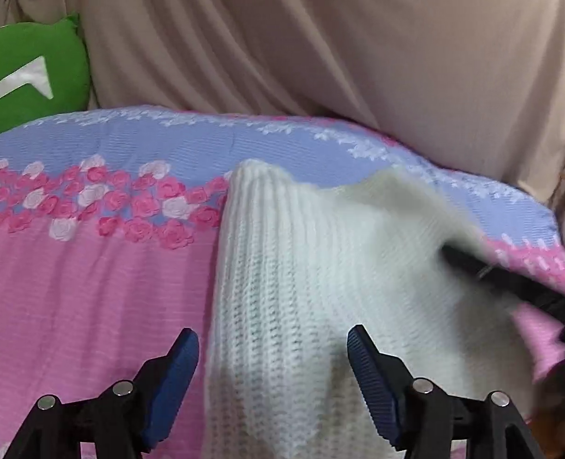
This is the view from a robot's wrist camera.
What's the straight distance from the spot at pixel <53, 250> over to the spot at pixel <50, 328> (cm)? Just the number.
8.1
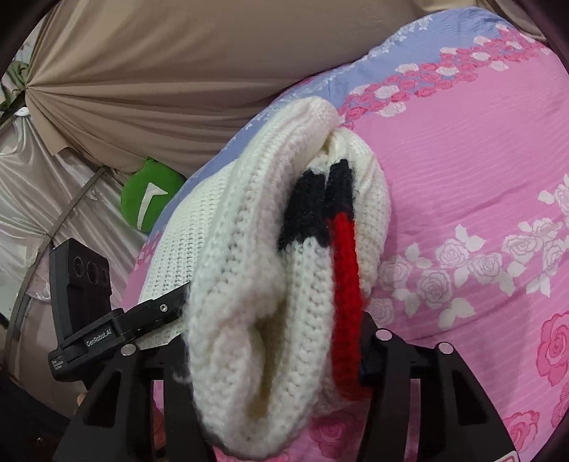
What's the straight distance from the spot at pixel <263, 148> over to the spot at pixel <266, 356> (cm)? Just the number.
8.9
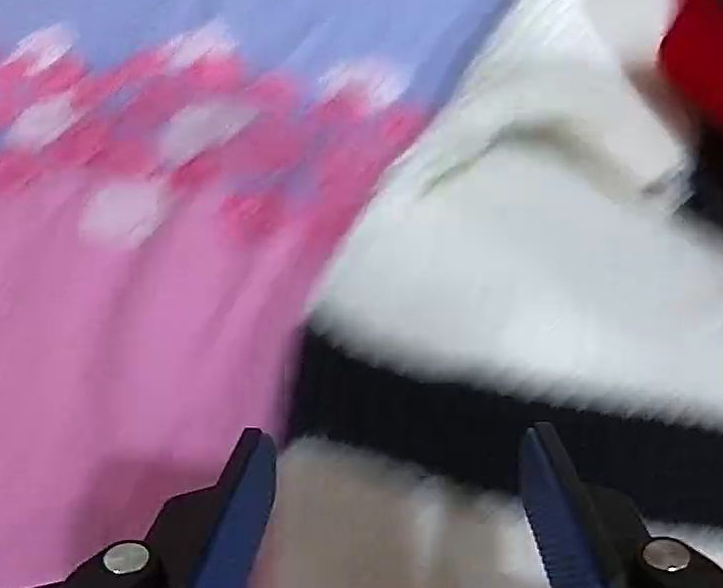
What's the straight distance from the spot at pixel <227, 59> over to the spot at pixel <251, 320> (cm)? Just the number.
15.1
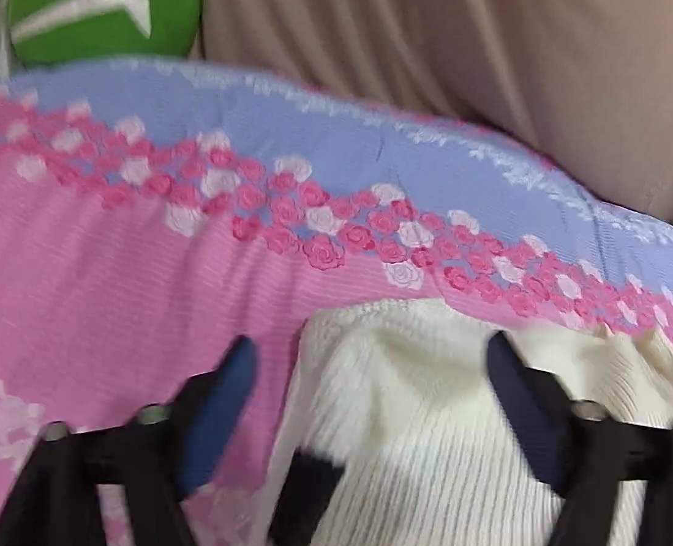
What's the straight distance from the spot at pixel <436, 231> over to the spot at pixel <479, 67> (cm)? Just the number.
29.7
